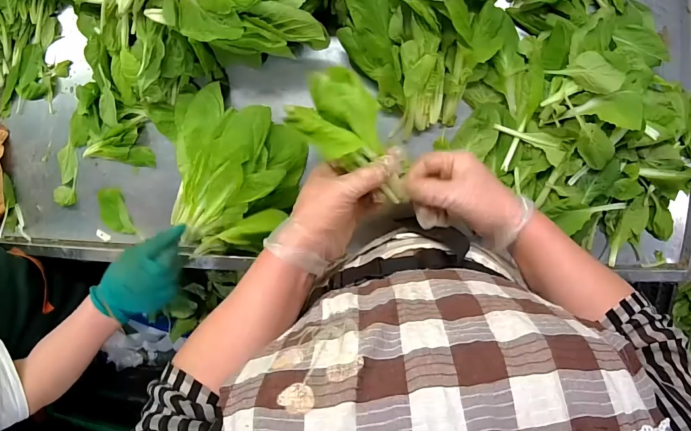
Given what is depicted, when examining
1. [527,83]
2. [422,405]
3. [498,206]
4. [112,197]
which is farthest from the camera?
[112,197]

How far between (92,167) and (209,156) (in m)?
0.228

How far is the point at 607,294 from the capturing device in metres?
0.316

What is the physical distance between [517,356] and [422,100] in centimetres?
32.8

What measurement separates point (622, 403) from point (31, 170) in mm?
802

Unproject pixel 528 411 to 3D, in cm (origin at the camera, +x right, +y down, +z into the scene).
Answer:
(9.8, 10.5, 18.3)

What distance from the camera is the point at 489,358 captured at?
212mm

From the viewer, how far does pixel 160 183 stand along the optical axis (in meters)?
0.528

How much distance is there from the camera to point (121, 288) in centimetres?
42.0

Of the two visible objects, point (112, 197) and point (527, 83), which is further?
point (112, 197)

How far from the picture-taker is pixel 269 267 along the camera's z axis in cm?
36.5

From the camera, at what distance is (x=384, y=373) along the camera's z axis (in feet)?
0.710

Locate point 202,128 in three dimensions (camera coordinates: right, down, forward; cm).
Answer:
(-18.2, -11.2, 48.5)

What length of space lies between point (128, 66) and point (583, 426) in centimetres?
55.9

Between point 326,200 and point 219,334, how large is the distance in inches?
6.19

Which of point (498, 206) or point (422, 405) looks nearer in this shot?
point (422, 405)

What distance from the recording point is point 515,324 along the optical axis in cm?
23.5

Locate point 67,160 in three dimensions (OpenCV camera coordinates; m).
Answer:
(-0.433, -0.093, 0.518)

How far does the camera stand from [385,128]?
506mm

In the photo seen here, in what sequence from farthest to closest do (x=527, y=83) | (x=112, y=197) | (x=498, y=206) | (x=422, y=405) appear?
(x=112, y=197) > (x=527, y=83) > (x=498, y=206) > (x=422, y=405)

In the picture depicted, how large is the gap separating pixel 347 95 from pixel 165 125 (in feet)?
0.893

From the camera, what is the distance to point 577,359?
0.645ft
